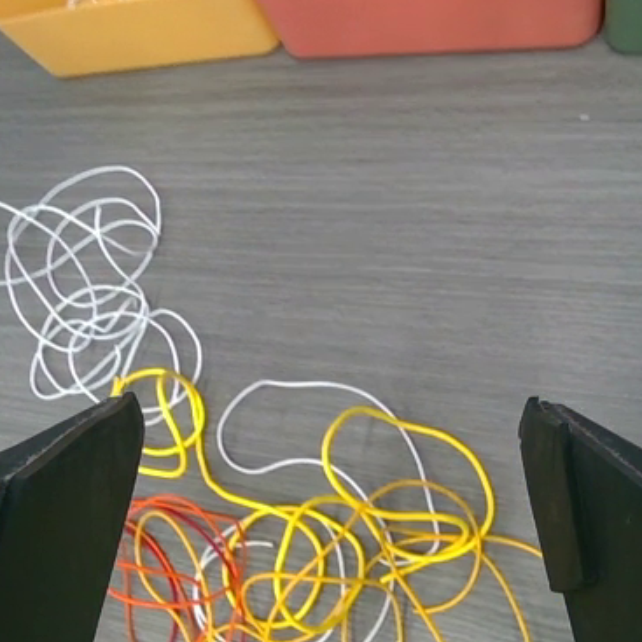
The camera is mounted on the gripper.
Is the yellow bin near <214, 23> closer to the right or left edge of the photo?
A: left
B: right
A

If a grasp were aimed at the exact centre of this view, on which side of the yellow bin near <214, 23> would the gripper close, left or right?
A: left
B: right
B

